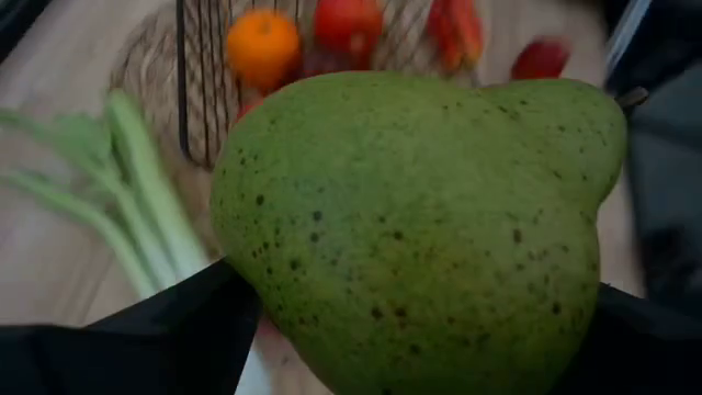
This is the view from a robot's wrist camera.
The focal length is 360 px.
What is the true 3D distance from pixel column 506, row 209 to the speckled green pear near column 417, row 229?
Approx. 1.6cm.

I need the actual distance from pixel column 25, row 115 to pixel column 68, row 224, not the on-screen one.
Approx. 12.6cm.

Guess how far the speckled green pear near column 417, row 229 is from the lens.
Approx. 6.0cm.

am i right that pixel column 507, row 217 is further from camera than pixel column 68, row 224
No.

